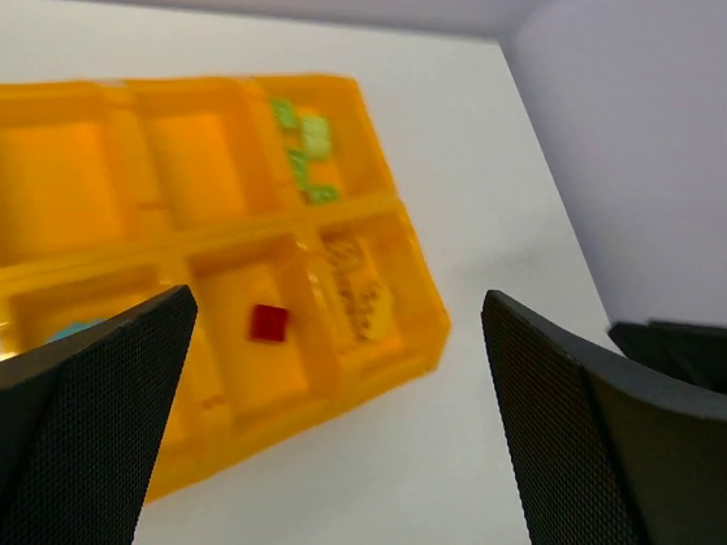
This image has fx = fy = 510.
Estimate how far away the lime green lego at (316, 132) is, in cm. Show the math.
Actual span ≈ 5.0 cm
Endpoints: (316, 116), (316, 159)
Apparent span = 159 - 116 = 43 px
Depth = focal length · actual span / apparent span = 510 · 5.0 / 43 = 59.3 cm
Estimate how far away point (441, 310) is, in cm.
50.3
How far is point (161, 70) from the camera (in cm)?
52.1
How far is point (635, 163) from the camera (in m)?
0.718
